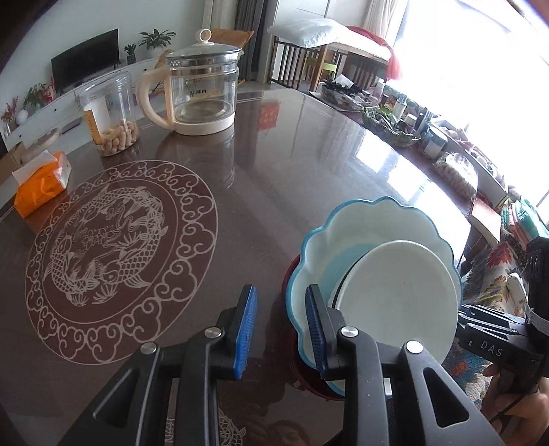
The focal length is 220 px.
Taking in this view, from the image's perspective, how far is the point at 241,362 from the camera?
0.215 ft

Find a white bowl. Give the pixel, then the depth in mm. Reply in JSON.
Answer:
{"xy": [400, 296], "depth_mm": 137}

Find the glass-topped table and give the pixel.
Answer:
(277, 170)

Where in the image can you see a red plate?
(289,275)

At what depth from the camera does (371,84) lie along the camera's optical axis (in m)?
2.373

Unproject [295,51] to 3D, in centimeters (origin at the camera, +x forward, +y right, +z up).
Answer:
(173.1, 20.2, 179.0)

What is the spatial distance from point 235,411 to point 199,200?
26.4 cm

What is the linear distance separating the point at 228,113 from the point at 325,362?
46.3cm

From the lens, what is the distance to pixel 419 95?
1965mm

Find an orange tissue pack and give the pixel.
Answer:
(40, 183)

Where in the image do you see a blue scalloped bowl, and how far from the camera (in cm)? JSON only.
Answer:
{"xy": [368, 222], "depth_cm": 17.4}

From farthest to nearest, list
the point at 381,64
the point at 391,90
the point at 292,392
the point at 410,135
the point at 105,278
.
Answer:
1. the point at 381,64
2. the point at 391,90
3. the point at 410,135
4. the point at 105,278
5. the point at 292,392

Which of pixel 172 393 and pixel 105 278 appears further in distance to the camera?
pixel 105 278

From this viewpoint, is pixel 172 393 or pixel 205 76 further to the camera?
pixel 205 76

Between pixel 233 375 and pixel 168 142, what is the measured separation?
1.413ft

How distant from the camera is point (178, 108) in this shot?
35.7cm

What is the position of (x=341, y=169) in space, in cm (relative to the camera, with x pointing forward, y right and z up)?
(38.6, 12.5, 10.1)

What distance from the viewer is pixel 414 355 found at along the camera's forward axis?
0.184ft

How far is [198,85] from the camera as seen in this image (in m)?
0.325

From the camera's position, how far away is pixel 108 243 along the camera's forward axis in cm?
22.8

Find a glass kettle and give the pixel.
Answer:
(203,96)

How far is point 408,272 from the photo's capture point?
0.140 metres

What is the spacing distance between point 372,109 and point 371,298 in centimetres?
84.1
